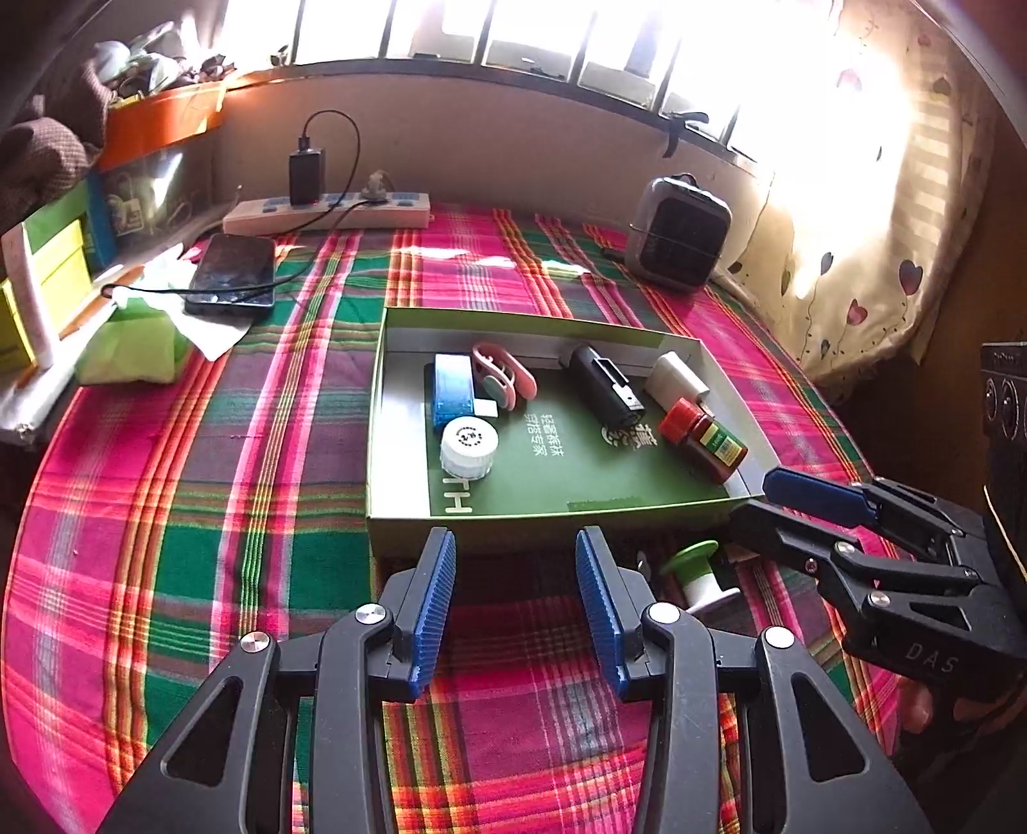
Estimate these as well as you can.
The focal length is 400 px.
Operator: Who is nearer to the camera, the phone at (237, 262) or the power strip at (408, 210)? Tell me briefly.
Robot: The phone, it seems.
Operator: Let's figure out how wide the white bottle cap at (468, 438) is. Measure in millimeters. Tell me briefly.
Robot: 26 millimeters
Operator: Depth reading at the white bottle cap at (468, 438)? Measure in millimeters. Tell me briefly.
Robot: The white bottle cap at (468, 438) sits about 191 millimeters away.
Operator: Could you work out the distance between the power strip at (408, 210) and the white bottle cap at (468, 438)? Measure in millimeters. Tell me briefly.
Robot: About 337 millimeters.
